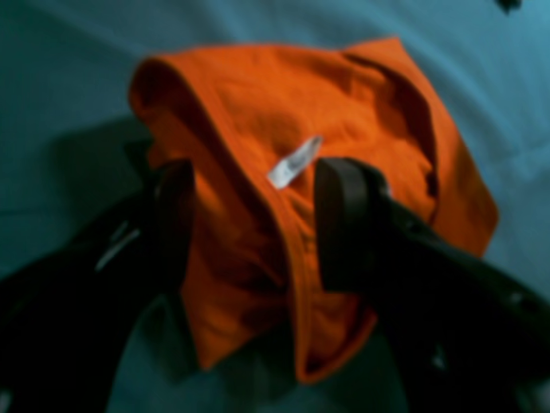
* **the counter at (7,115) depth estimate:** 15.2 cm
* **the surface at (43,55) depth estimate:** 16.1 cm
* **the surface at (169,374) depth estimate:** 16.0 cm
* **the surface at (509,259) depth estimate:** 26.2 cm
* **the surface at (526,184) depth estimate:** 28.8 cm
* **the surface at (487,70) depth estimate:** 29.3 cm
